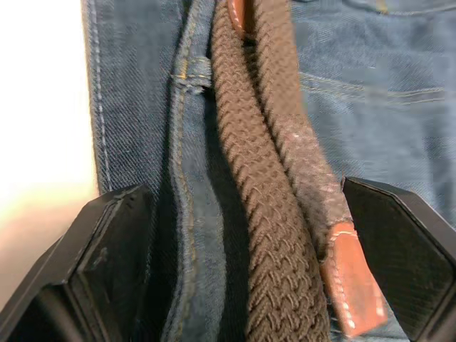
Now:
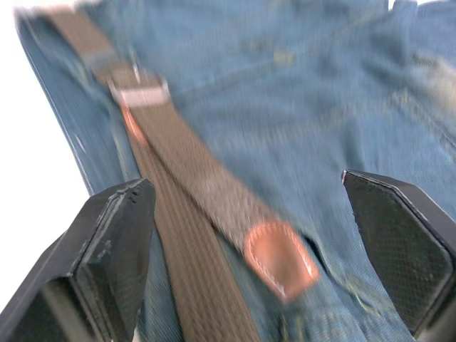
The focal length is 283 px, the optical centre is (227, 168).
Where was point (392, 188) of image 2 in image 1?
on the gripper
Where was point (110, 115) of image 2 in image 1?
out of view
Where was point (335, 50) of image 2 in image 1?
[427, 23]
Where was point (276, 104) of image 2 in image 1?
[366, 58]
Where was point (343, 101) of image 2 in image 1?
[430, 85]
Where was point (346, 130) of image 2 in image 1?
[431, 119]
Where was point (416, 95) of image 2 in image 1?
out of view
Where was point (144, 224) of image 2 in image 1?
on the gripper
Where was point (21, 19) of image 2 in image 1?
out of view
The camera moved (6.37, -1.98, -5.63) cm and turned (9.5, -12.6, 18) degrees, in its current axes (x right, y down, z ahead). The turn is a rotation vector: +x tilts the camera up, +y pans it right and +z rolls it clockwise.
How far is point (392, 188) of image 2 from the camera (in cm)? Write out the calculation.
Same point in image 1: it moves with the camera, so can't triangulate
Depth ≈ 7.4 cm
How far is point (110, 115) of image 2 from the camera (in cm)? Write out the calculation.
Same point in image 1: out of view, so can't triangulate
Depth ≈ 19.9 cm
